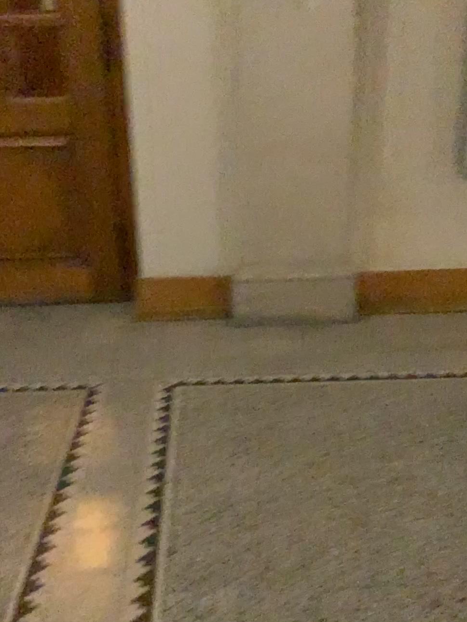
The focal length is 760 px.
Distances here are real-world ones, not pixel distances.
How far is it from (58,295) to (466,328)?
6.97 feet

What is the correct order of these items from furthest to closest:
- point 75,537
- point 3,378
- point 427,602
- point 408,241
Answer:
1. point 408,241
2. point 3,378
3. point 75,537
4. point 427,602

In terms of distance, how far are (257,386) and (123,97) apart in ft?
4.90

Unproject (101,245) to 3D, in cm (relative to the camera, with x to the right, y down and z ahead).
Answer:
(-68, -34, 393)

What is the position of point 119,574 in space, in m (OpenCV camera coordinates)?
(-0.32, 0.73, 2.11)

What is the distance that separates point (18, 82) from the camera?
370cm

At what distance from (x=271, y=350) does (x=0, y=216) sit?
5.25 feet

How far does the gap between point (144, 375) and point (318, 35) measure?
1688 mm

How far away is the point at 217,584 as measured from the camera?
2055 mm

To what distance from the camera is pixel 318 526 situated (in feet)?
7.49

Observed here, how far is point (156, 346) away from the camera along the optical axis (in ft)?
11.7

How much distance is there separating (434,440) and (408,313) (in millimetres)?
1219

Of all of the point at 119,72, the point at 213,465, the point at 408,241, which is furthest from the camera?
the point at 408,241

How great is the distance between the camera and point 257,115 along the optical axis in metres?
3.51

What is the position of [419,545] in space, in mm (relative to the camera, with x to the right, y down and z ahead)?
(539, 678, 2200)

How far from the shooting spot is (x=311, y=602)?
6.55 ft

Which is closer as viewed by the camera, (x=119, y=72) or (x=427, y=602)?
(x=427, y=602)

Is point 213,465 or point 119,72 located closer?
point 213,465

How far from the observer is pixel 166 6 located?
353cm

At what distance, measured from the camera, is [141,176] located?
3.85 m

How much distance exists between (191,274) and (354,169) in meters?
0.94

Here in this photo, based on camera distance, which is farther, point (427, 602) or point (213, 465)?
point (213, 465)

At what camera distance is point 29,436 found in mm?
2818
